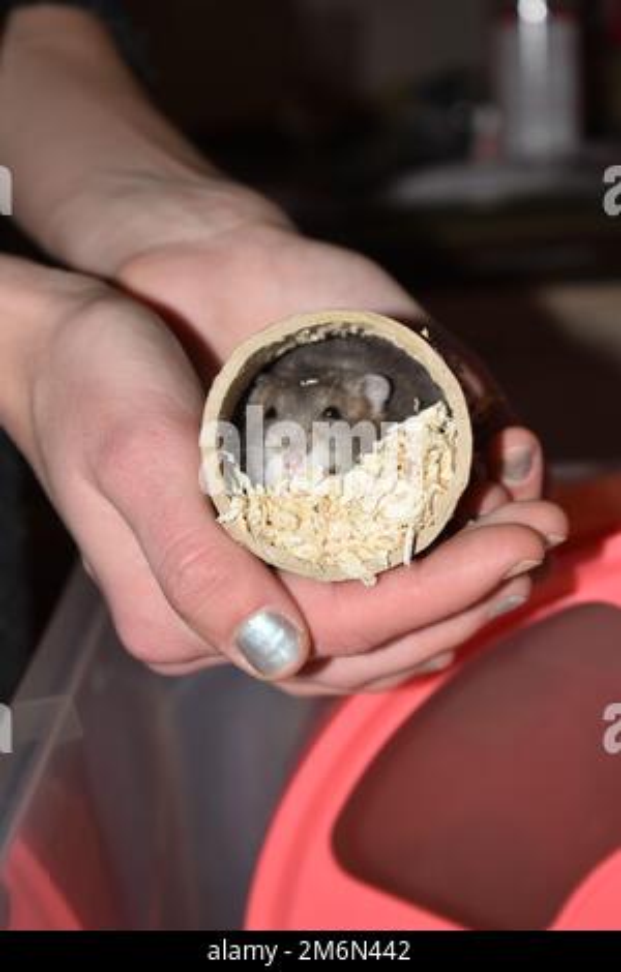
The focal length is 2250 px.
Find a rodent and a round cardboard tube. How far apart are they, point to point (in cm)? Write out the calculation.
Rodent: at (330, 402), depth ≈ 46.2 cm
Round cardboard tube: at (288, 342), depth ≈ 44.5 cm
Gap in the image plane ≈ 1.4 cm
Depth gap = 46.2 - 44.5 = 1.7 cm
Straight-line distance = √(gap in the image plane² + depth gap²) = √(1.4² + 1.7²) = 2.2 cm
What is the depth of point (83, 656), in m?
0.543
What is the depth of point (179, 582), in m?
0.437
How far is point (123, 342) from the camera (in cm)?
47.3
